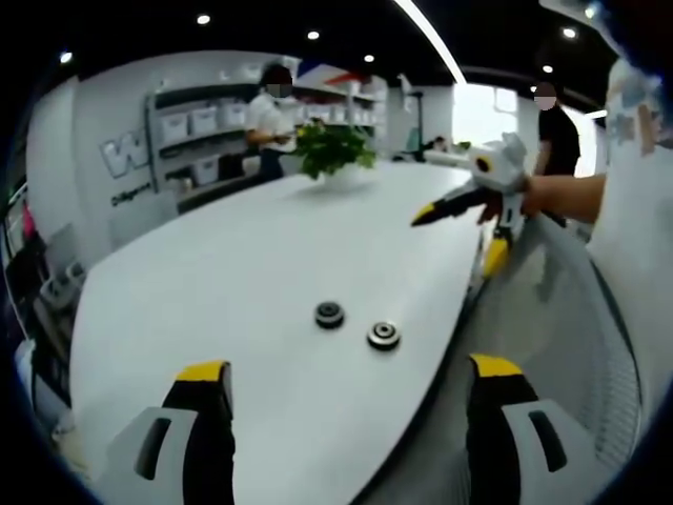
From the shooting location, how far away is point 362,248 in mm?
503

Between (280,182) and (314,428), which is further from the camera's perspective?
(280,182)

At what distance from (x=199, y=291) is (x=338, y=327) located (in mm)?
305

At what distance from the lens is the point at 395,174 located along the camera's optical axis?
1.282m

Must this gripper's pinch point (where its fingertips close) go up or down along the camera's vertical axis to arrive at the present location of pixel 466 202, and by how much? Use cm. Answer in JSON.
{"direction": "up", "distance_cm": 14.0}

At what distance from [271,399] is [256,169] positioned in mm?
2560

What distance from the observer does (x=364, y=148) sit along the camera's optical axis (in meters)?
0.820

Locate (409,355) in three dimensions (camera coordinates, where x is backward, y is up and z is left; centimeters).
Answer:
(-26.2, -12.5, -8.5)

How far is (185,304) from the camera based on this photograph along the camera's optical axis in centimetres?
35.9

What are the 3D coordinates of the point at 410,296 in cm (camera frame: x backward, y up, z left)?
(-35.9, -6.2, -11.2)

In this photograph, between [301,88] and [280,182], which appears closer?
[280,182]

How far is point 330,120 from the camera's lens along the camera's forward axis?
2872 mm

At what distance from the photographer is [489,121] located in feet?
10.806

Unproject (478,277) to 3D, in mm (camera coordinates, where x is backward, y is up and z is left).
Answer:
(-388, -37, -270)

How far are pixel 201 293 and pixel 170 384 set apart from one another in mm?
216

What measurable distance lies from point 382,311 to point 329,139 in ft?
2.437

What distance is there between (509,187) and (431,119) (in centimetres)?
506.0

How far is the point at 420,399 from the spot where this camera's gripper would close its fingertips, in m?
0.160

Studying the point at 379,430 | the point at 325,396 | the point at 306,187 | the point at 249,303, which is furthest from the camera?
the point at 306,187

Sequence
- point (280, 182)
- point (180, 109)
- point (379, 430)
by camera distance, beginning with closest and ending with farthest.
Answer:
point (379, 430) → point (280, 182) → point (180, 109)

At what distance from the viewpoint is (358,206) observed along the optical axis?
758 millimetres

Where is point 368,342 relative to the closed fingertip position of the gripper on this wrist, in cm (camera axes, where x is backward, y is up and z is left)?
(-16.6, -5.2, -2.9)

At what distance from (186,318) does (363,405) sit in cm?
33.6

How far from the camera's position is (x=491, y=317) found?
26.6cm

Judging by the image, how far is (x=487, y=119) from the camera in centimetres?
329.8

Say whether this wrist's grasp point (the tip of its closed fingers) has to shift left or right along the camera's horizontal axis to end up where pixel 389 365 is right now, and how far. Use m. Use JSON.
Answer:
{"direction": "right", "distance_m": 0.053}
